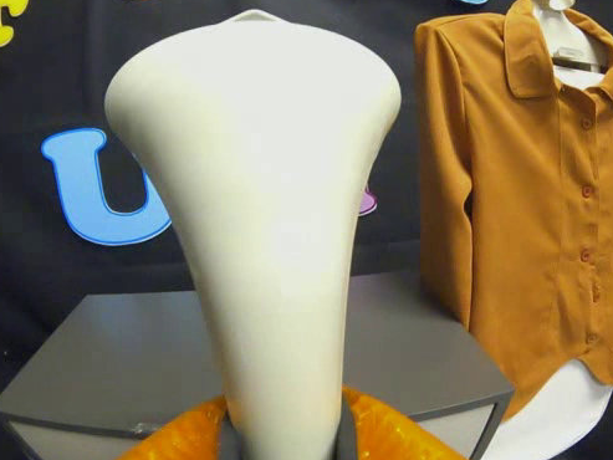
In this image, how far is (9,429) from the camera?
304 mm

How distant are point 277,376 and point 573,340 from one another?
22.56 inches

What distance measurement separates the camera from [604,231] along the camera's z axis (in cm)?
45.5

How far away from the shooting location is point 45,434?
305 millimetres

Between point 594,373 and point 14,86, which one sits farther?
point 14,86

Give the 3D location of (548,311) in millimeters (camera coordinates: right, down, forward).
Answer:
(327, 127, 471)

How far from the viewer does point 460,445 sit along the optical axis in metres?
0.351

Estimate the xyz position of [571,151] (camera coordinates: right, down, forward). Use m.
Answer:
(0.335, -0.111, 0.427)

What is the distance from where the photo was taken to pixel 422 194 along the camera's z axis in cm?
49.5

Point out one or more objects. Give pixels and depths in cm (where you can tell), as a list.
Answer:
- white garment steamer (261,253)
- orange shirt (543,204): 44.1 cm

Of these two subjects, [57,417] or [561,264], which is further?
[561,264]

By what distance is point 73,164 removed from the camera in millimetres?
803

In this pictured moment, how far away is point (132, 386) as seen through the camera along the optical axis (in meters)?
0.369

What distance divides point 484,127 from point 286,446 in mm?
423

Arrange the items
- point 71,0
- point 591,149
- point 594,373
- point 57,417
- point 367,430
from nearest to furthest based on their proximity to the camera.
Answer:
point 367,430 < point 57,417 < point 591,149 < point 594,373 < point 71,0

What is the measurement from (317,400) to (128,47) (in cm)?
92.3

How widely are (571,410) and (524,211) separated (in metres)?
0.419

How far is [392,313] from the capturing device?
0.492 metres
